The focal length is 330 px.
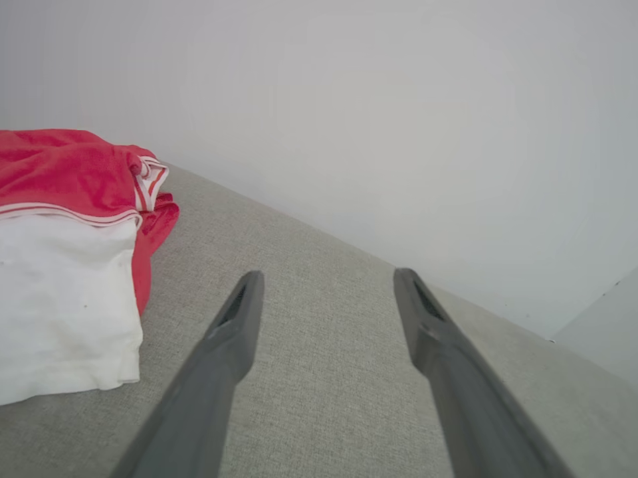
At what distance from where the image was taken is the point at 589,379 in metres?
0.454

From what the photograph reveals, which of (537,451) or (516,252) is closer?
(537,451)

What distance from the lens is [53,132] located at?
0.984ft

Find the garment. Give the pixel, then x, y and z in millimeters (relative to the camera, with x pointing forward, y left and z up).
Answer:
[39, 265], at (178, 152, -15)

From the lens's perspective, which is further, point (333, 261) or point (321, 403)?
point (333, 261)

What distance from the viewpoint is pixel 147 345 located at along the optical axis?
0.743 ft

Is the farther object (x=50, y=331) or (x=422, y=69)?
(x=422, y=69)

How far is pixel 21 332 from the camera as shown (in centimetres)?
17.1

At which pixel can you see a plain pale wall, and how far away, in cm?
[372,99], 51.3 cm

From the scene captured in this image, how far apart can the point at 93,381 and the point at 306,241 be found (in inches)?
10.48

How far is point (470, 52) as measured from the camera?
0.471 metres

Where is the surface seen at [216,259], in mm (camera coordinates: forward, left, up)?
(323, 100, -20)

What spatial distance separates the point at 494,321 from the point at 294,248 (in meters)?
0.311

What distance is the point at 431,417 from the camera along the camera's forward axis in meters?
0.273

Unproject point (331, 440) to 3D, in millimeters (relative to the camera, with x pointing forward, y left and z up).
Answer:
(226, -9, -139)

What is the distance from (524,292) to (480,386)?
765 mm

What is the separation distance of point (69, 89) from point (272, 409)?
0.597 metres

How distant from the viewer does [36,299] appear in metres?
0.176

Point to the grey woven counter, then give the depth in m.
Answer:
(339, 411), 0.245 m

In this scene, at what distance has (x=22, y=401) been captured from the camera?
0.175 m
